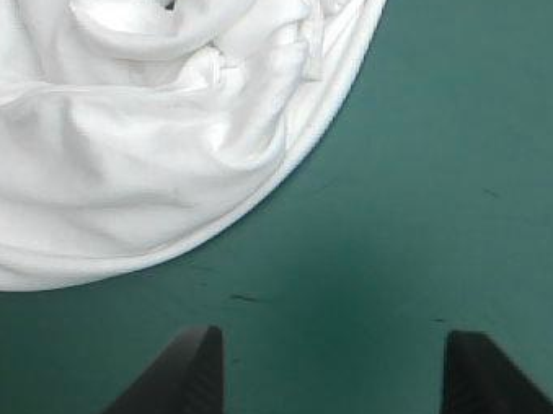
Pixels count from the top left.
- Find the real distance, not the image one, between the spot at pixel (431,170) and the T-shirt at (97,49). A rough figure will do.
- 0.14 meters.
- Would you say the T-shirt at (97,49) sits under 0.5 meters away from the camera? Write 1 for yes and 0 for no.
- 1
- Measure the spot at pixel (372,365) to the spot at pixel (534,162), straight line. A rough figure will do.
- 0.11 meters.
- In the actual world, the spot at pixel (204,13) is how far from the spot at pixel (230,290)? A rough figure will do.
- 0.11 meters.
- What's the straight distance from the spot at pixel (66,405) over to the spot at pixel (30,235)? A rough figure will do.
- 0.07 meters.
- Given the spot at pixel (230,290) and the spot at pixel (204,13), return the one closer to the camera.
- The spot at pixel (204,13).
